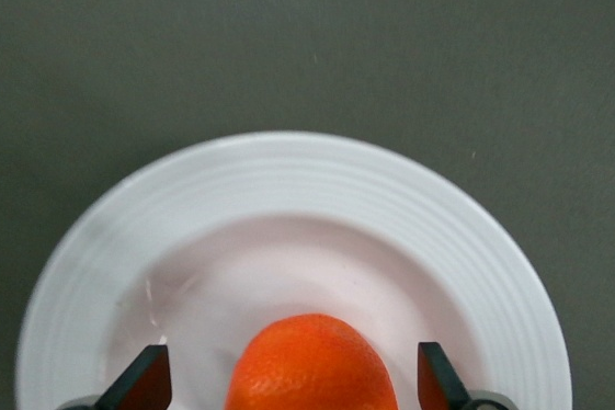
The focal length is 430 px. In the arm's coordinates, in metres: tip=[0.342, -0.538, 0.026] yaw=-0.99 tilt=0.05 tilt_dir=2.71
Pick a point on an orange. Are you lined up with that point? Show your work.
Orange: pixel (310, 393)
Spot straight below the gripper: (295, 371)
Gap right in the image ≈ 0.008 m
Gap up in the image ≈ 0.009 m, after correcting for the viewing angle (in raw pixels, the point is below the landing spot)
Image right, in the arm's axes = (cos(yaw), sin(yaw)) = (cos(-0.99), sin(-0.99)) = (0.549, -0.836)
Image up, in the arm's axes = (-sin(yaw), cos(yaw)) = (0.836, 0.549)
Move = gap right · image right + gap up · image up = 0.008 · (0.549, -0.836) + 0.009 · (0.836, 0.549) = (0.012, -0.002) m
Goal = tip + move = (0.342, -0.538) + (0.012, -0.002) = (0.354, -0.540) m
Distance to move = √(0.012² + (-0.002)²) = 0.012 m
Lined up (within 0.02 m)? 0.012 < 0.02, so yes
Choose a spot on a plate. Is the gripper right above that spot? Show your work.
Plate: pixel (297, 179)
Spot straight below the gripper: (295, 371)
Gap right in the image ≈ 0.002 m
Gap up in the image ≈ 0.074 m
Image right, in the arm's axes = (cos(yaw), sin(yaw)) = (cos(-0.99), sin(-0.99)) = (0.549, -0.836)
Image up, in the arm's axes = (-sin(yaw), cos(yaw)) = (0.836, 0.549)
Move = gap right · image right + gap up · image up = 0.002 · (0.549, -0.836) + 0.074 · (0.836, 0.549) = (0.063, 0.039) m
Goal = tip + move = (0.342, -0.538) + (0.063, 0.039) = (0.405, -0.499) m
Distance to move = √(0.063² + 0.039²) = 0.074 m
Lined up (within 0.02 m)? 0.074 ≥ 0.02, so no
